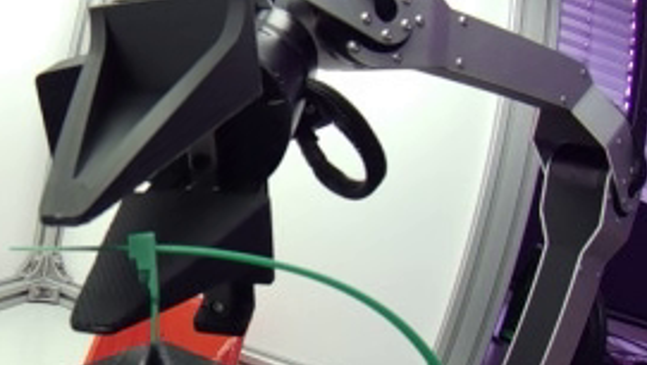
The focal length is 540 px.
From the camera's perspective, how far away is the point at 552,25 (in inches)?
29.78

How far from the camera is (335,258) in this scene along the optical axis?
2.741ft

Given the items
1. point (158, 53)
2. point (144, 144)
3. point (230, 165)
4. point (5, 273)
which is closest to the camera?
point (144, 144)

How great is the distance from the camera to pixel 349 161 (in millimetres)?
830

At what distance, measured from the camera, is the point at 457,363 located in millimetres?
779

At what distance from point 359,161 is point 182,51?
0.687 meters

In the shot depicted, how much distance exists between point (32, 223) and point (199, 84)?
2.886 ft

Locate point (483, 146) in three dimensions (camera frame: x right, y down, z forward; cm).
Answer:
(24.9, -5.5, 81.0)

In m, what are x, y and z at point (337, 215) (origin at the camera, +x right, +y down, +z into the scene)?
(0.023, 0.051, 0.837)

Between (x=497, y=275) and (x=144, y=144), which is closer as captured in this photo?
(x=144, y=144)

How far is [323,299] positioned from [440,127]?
318 millimetres

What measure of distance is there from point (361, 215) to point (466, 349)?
0.261m

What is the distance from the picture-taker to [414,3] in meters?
0.268

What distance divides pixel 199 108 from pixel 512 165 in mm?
709

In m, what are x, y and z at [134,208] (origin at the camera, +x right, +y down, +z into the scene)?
(-0.063, 0.009, 0.173)

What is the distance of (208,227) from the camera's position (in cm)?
16.2

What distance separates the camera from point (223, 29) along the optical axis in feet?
0.481

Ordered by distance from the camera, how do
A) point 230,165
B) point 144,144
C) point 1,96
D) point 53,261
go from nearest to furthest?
point 144,144
point 230,165
point 1,96
point 53,261

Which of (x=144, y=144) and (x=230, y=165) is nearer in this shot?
(x=144, y=144)

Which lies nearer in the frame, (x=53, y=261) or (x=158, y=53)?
(x=158, y=53)

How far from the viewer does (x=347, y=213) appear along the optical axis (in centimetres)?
83.5

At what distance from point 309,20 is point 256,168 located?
0.114m

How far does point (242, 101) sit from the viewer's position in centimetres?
14.3
